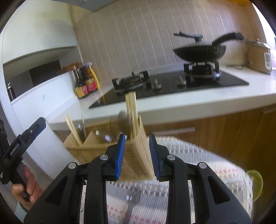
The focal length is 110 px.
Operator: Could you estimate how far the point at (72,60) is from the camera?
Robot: 84.0 cm.
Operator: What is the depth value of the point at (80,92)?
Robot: 72.6 cm.
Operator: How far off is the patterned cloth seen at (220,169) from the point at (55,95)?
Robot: 90.9 cm.
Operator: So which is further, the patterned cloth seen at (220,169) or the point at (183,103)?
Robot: The point at (183,103).
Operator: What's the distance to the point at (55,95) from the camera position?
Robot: 57.4 cm.
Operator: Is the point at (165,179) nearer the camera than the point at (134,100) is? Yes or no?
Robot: Yes.
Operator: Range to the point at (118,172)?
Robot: 6.6 cm.
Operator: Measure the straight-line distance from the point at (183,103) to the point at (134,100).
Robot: 15.2 cm.
